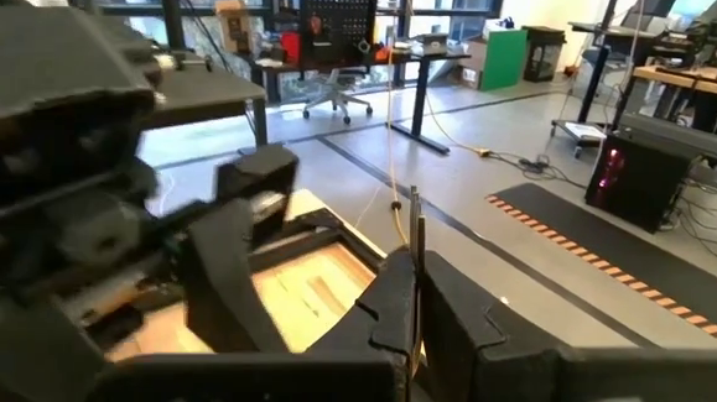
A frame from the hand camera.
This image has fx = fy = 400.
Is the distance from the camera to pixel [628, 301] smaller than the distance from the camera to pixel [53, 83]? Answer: no
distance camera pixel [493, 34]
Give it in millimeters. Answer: 4633
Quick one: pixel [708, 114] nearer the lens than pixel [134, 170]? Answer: no
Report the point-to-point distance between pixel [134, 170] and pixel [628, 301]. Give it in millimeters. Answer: 2144
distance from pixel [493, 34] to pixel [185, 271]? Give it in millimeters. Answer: 5175
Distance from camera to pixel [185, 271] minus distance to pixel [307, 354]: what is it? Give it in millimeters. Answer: 123
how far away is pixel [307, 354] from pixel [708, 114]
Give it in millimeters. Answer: 3335
